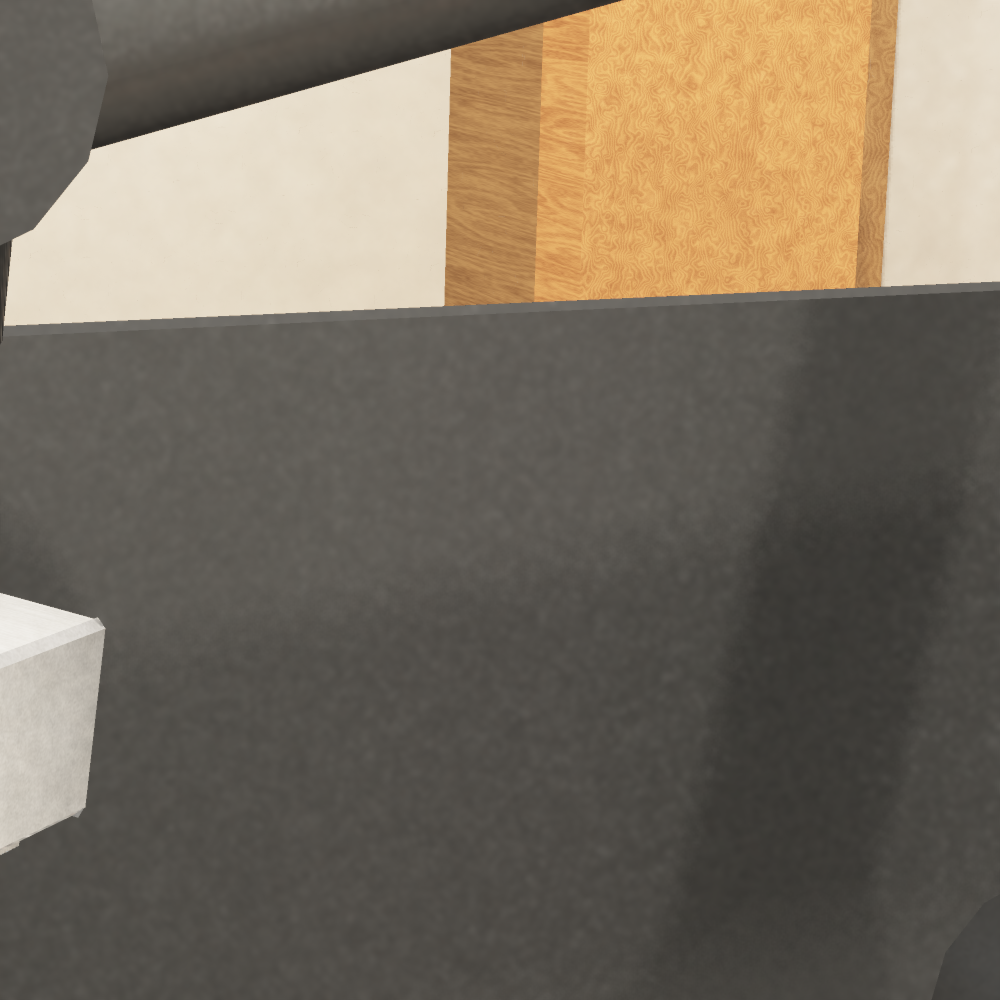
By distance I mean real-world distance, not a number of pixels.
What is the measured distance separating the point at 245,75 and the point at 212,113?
2.0 cm

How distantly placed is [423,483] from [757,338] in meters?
0.141

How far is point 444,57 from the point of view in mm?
3640

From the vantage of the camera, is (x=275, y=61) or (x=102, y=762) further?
(x=102, y=762)

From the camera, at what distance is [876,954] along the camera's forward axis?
1.133 m

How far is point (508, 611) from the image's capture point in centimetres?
102.6

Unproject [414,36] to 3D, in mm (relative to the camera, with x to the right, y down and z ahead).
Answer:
(-22, -119, 730)

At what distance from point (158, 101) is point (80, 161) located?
39 mm

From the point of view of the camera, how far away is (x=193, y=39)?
2.297 feet

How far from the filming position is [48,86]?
2.206 ft

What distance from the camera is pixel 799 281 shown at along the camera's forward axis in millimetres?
2500

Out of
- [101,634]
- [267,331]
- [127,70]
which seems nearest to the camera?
[127,70]

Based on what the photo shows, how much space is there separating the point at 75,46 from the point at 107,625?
1.071 ft

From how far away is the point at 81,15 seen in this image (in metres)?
0.671

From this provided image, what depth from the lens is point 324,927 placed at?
3.352ft

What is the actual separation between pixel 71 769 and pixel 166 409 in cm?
23.1

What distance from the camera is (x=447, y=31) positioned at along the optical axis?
73.4 centimetres

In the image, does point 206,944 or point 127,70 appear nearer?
point 127,70

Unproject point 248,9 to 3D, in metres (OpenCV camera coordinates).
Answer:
(-0.062, -0.122, 0.702)

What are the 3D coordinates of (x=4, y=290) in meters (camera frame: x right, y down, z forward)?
(-0.127, -0.054, 0.725)

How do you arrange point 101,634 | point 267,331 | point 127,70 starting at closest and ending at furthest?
1. point 127,70
2. point 101,634
3. point 267,331

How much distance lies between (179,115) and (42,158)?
56 millimetres

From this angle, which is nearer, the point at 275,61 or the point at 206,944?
the point at 275,61
